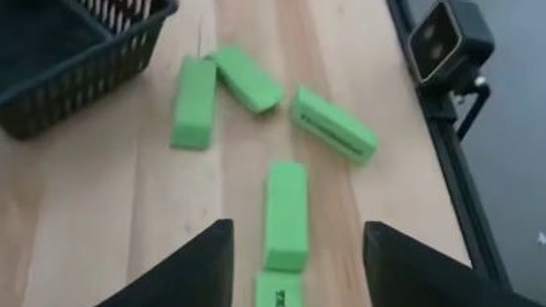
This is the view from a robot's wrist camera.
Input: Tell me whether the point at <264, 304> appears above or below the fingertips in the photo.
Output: The point at <264, 304> appears below the fingertips in the photo.
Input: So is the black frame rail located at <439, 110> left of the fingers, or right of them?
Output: Looks like right.
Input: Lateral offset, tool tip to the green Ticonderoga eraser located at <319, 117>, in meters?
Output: Should be 0.024 meters right.
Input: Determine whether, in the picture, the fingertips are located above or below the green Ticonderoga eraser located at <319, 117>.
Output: In the picture, the fingertips are below the green Ticonderoga eraser located at <319, 117>.
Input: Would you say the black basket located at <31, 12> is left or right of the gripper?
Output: My answer: left.
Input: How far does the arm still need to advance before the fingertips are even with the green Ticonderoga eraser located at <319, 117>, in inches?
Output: Roughly 6.0 inches.
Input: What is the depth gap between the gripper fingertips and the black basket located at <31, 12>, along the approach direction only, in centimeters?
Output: Approximately 18.6 centimeters.
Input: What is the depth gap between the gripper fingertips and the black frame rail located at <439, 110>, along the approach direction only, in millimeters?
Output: Roughly 195 millimeters.
